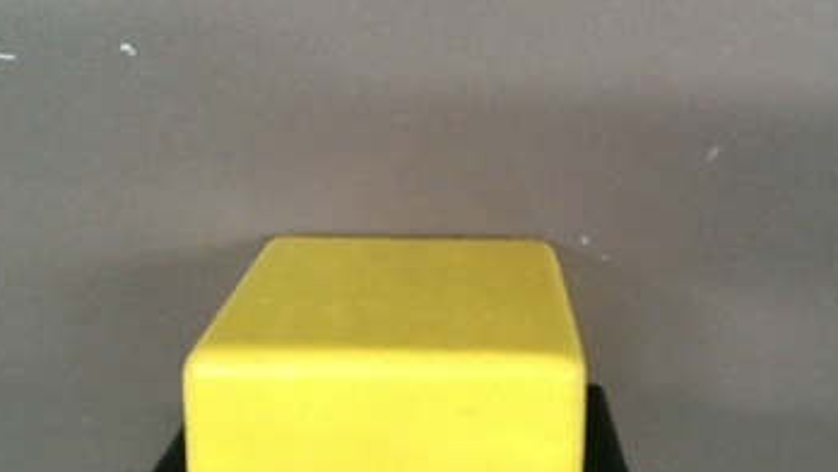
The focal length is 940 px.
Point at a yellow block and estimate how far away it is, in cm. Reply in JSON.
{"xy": [384, 388], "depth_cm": 11.9}
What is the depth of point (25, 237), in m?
0.16
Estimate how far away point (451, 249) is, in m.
0.16
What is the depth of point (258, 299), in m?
0.14
